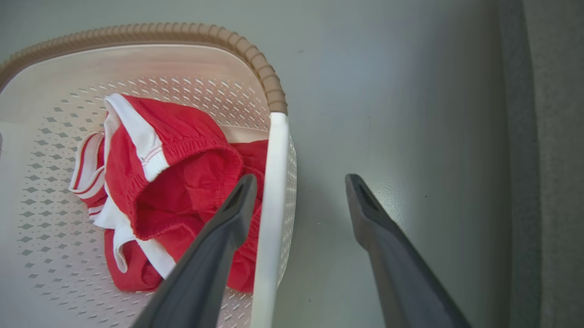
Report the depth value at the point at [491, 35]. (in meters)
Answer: About 0.196 m from the camera.
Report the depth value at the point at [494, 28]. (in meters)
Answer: About 0.196 m from the camera.
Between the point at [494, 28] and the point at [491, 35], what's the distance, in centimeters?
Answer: It comes to 0.8 cm.
